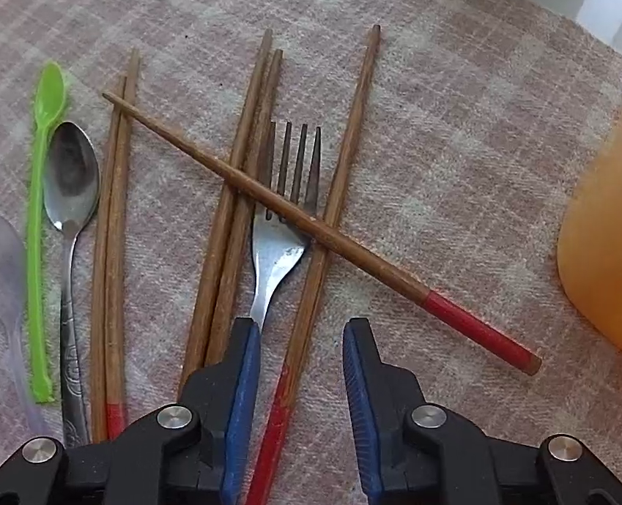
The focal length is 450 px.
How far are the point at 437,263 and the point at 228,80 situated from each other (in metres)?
0.125

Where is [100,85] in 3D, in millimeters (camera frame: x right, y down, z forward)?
(-111, -86, 207)

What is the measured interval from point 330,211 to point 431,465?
0.110 m

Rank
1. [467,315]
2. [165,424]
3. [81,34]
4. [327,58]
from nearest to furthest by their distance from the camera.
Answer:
1. [165,424]
2. [467,315]
3. [327,58]
4. [81,34]

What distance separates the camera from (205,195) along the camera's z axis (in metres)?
0.182

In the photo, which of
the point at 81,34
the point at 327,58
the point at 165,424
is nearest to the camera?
the point at 165,424

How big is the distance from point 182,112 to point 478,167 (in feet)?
0.440

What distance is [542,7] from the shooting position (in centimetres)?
19.6

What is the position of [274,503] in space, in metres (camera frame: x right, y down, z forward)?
(-0.013, 0.091, 0.144)

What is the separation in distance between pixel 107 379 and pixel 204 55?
0.157 metres

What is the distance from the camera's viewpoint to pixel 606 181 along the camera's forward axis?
119mm

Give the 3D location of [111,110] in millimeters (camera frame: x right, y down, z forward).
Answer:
(-100, -70, 201)

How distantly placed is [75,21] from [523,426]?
0.317 meters

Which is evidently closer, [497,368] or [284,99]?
[497,368]

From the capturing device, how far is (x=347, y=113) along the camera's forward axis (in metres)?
0.187

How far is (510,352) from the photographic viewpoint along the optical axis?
0.463 ft

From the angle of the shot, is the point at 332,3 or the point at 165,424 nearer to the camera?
the point at 165,424

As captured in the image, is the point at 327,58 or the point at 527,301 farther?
the point at 327,58

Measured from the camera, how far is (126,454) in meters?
0.069

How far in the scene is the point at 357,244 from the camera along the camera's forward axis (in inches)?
6.38

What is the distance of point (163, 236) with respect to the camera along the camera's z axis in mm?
178

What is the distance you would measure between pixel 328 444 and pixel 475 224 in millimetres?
99

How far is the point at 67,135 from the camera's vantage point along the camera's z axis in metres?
0.184
